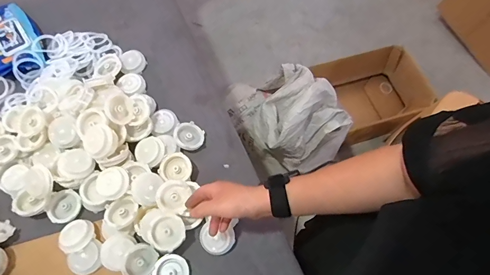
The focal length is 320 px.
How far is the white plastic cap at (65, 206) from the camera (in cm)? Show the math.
Opposite edges: (46, 207), (81, 207)
Physical size ≈ 6.2 cm
Apparent size = 81 - 46 = 35 px
Depth = focal length · physical size / apparent size = 320 · 6.2 / 35 = 56.7 cm
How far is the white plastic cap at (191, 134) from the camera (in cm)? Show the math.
Opposite edges: (172, 136), (205, 136)
Physical size ≈ 6.2 cm
Apparent size = 205 - 172 = 33 px
Depth = focal length · physical size / apparent size = 320 · 6.2 / 33 = 60.1 cm
